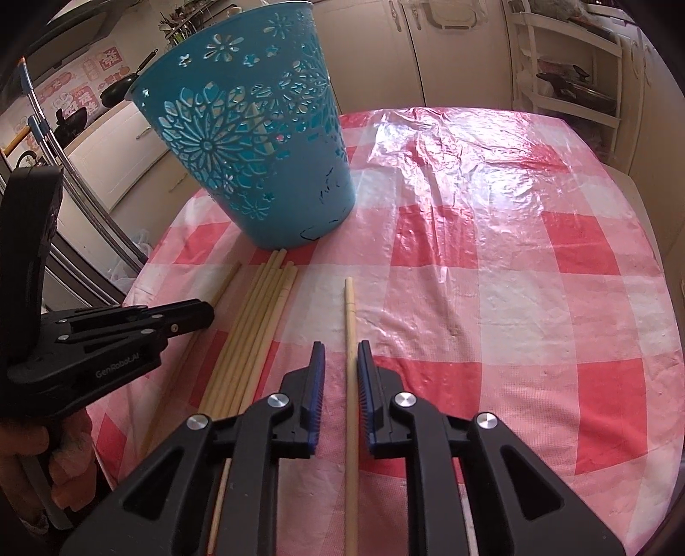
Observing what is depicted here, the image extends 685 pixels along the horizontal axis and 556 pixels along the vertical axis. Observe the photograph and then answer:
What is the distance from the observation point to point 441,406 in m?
0.105

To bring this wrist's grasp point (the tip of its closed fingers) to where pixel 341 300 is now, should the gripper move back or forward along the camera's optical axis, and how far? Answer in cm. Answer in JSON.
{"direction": "forward", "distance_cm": 2.7}

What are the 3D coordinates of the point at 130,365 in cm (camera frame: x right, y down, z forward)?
(-9.3, 3.5, 8.4)

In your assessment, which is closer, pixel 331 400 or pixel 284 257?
pixel 331 400

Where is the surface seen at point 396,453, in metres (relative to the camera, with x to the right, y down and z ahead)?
(0.016, 0.048, 0.064)

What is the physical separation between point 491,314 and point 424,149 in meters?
0.184

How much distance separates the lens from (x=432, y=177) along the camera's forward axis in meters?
0.198

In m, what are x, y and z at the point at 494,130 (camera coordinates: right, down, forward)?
(0.171, -0.175, 0.221)

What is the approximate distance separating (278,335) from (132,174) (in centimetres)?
119.6

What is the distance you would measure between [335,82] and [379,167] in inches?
39.15

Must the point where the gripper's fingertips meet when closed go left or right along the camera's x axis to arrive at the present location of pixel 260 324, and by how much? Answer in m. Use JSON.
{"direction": "left", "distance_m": 0.054}

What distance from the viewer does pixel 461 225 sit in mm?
161

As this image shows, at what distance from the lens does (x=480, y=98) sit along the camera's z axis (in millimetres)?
733

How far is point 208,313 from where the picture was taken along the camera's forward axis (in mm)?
170

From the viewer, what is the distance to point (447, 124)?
248 mm

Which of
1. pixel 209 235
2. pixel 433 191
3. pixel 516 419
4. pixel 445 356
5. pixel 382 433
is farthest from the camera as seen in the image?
pixel 209 235

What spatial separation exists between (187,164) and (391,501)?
21.2 centimetres

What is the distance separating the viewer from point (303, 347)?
5.67 inches

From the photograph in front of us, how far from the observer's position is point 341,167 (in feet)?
0.562

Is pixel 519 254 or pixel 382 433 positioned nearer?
pixel 382 433

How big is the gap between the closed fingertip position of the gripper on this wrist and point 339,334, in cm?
1.7

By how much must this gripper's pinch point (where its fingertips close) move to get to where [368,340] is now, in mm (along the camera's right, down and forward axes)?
(13, -8, 7)

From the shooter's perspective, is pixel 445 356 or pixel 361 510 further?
pixel 445 356

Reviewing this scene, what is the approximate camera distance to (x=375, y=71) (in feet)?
2.578

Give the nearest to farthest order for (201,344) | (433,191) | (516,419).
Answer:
1. (516,419)
2. (201,344)
3. (433,191)

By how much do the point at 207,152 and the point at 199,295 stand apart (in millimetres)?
122

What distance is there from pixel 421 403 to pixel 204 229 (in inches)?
10.74
